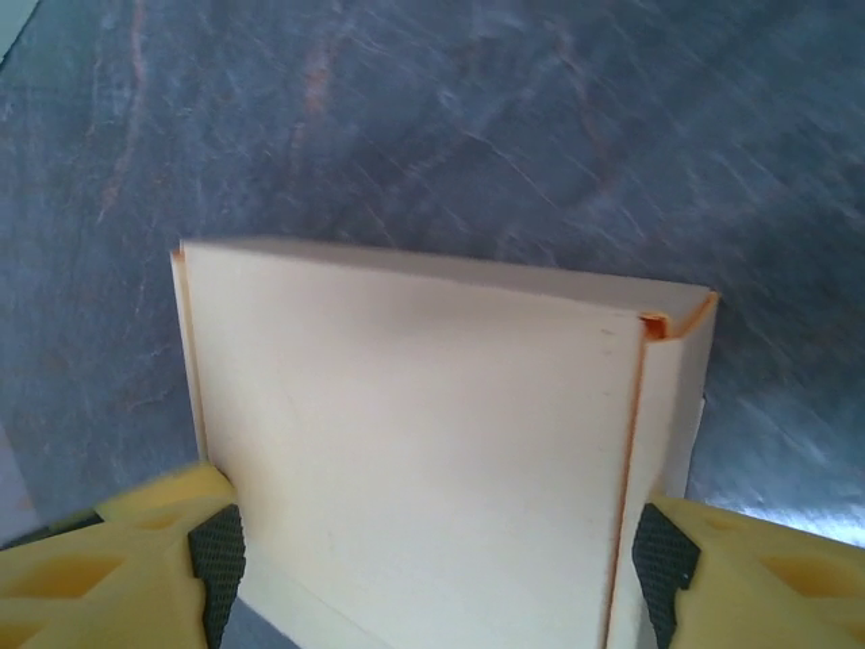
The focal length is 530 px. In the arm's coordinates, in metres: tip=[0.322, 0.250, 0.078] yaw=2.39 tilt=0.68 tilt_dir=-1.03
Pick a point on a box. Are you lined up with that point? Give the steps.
Box: at (421, 421)
Going straight down, the gripper lands at: (504, 466)
Offset right in the picture ~ -0.022 m
Offset up in the picture ~ 0.004 m
Picture right, in the arm's axes = (cos(yaw), sin(yaw)) = (cos(2.39), sin(2.39)) = (-0.731, 0.683)
Picture up, in the arm's axes = (-sin(yaw), cos(yaw)) = (-0.683, -0.731)
Move = offset right * picture right + offset up * picture up = -0.022 * (-0.731, 0.683) + 0.004 * (-0.683, -0.731) = (0.013, -0.018) m
Target = tip + move = (0.322, 0.250) + (0.013, -0.018) = (0.335, 0.232) m
Distance to move = sqrt(0.013**2 + (-0.018)**2) = 0.022 m
Lined up (within 0.02 m)? 0.022 >= 0.02, so no
